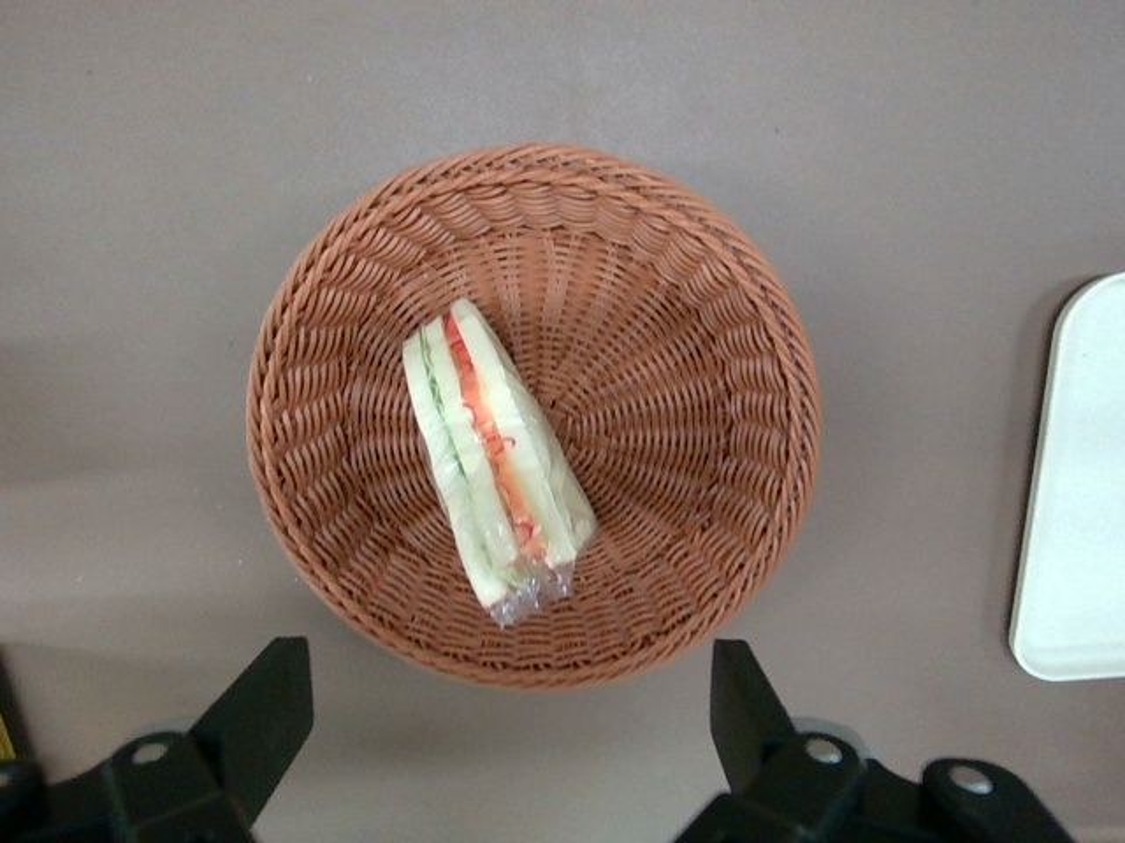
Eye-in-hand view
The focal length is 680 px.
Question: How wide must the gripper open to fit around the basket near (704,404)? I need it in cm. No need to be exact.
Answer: Approximately 29 centimeters

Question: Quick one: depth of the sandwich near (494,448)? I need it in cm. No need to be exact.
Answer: Approximately 31 centimeters

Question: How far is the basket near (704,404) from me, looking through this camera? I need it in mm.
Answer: Approximately 383 millimeters

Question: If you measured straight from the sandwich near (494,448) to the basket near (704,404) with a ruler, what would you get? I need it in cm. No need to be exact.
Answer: Approximately 13 centimeters

